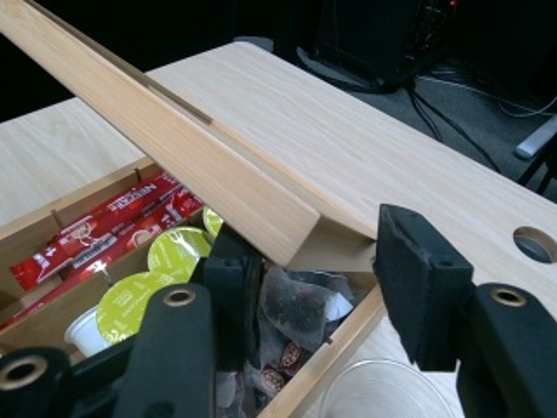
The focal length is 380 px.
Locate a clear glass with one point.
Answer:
(380, 392)

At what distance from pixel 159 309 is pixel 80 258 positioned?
0.758 feet

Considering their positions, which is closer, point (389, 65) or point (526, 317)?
point (526, 317)

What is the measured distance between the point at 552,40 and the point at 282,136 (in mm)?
1435

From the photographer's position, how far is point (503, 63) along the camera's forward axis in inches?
62.93

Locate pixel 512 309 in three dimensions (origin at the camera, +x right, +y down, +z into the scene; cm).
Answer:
(3.9, 1.7, 6.2)

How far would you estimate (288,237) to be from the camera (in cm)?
7.5

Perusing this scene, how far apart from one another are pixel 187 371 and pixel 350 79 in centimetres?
193.4

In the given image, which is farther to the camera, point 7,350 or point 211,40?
point 211,40

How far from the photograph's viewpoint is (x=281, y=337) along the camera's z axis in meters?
0.251

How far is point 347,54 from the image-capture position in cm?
177.6

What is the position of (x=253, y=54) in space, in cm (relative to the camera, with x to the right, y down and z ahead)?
(-4.2, -25.7, 63.2)

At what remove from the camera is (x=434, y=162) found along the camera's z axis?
0.478 metres

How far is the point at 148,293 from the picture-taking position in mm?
235

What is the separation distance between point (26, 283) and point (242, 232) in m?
0.230

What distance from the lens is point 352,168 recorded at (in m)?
0.457

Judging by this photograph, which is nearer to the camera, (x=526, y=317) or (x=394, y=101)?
(x=526, y=317)

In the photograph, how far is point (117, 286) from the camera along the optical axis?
23.9cm
